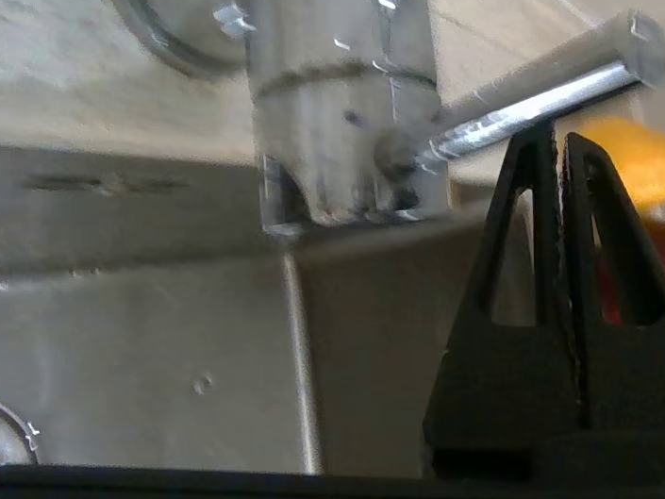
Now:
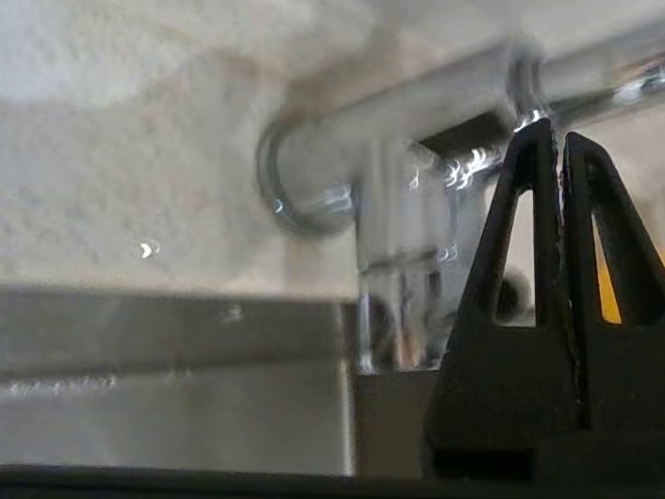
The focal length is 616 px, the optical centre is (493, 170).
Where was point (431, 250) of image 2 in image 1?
[356, 64]
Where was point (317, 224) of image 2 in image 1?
[204, 53]
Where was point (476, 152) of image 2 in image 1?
out of view
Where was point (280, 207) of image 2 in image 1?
[151, 34]
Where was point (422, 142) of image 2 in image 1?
out of view
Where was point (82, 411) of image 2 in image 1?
out of view
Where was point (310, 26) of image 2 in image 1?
out of view
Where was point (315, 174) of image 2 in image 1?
out of view
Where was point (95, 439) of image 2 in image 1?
out of view
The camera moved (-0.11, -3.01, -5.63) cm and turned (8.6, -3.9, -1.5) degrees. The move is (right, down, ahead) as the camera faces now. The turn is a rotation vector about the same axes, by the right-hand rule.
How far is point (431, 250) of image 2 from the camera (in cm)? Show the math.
In image 1: (356, 64)
Lens distortion: small
With the camera's turn undone = (356, 64) rotated by (-8.6, 3.9, 1.5) degrees = (403, 155)
Parallax in y = 155 - 250 = -95 px
Pixels from centre = 155 - 170 = -15 px
Depth = (focal length * move down - pixels from centre * move ahead) / parallax = (616 * (-3.01) - (-15) * (-5.63)) / (-95) = (-1854.16 - 84.45) / (-95) = -1938.61 / (-95) = 20.4 cm
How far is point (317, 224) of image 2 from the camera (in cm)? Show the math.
In image 1: (204, 53)
Lens distortion: small
With the camera's turn undone = (204, 53) rotated by (-8.6, 3.9, 1.5) degrees = (260, 142)
Parallax in y = 142 - 224 = -82 px
Pixels from centre = 142 - 170 = -28 px
Depth = (focal length * move down - pixels from centre * move ahead) / parallax = (616 * (-3.01) - (-28) * (-5.63)) / (-82) = (-1854.16 - 157.64) / (-82) = -2011.8 / (-82) = 24.5 cm
